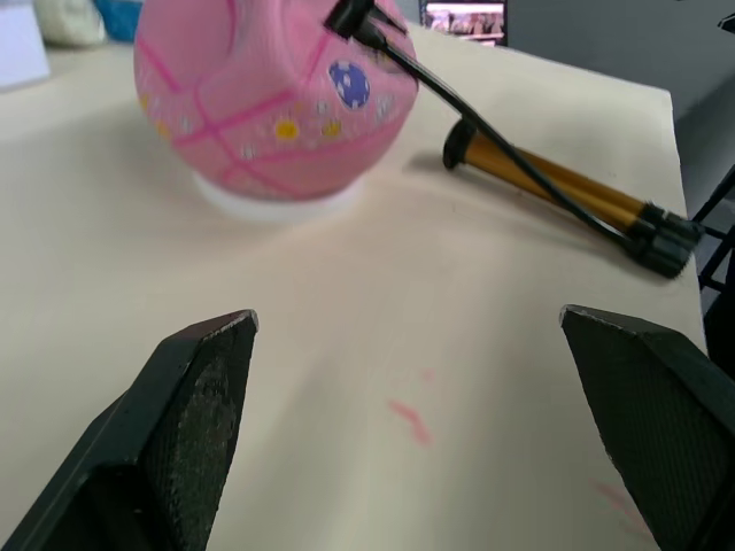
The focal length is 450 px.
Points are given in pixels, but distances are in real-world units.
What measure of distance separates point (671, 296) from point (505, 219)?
0.111 meters

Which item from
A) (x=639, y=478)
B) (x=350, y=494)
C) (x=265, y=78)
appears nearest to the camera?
(x=639, y=478)

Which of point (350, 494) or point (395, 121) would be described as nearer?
point (350, 494)

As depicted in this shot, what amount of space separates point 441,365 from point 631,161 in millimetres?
346

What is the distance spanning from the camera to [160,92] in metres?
0.223

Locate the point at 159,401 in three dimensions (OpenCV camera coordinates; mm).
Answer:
(-28, 17, 61)

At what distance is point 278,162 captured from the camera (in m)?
0.227

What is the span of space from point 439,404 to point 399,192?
172 millimetres

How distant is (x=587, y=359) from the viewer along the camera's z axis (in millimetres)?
93

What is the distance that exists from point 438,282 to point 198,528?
0.197m

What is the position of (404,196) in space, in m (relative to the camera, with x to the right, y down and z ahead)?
(0.026, -0.054, 0.316)

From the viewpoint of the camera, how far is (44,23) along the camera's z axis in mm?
412

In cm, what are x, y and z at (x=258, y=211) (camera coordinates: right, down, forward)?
(-6.7, -3.8, 27.9)

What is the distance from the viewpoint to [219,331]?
0.080 m

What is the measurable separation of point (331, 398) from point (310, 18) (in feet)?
0.560

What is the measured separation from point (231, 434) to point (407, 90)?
0.715ft

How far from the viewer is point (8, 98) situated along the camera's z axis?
1.155 ft

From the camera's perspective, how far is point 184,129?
22.3 cm

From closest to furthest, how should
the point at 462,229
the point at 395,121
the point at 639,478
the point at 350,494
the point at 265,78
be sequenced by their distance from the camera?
the point at 639,478 < the point at 350,494 < the point at 265,78 < the point at 395,121 < the point at 462,229

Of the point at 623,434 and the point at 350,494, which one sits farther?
the point at 350,494

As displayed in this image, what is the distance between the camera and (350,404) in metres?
0.184

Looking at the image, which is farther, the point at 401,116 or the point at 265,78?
the point at 401,116

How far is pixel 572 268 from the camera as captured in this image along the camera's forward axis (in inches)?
11.01
